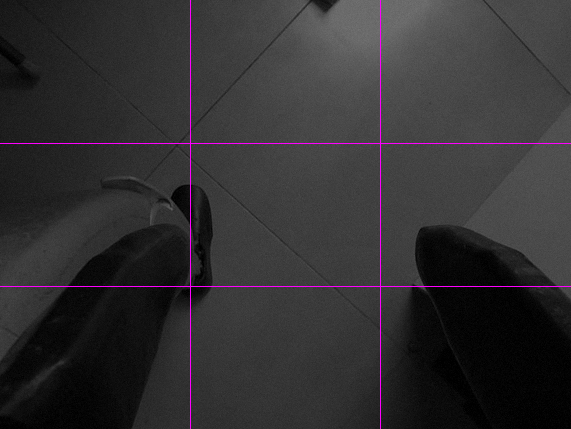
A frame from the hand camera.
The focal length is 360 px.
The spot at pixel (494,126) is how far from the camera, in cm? 65.7 centimeters
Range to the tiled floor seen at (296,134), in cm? 63.5 centimeters
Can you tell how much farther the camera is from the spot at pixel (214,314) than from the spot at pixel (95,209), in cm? 46.5 centimeters
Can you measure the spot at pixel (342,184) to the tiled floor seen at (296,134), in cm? 12.3 centimeters
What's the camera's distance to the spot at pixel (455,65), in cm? 64.2 centimeters
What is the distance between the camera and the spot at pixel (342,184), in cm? 64.8 centimeters
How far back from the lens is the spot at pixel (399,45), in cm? 63.2 centimeters
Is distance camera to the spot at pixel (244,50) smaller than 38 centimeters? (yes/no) no
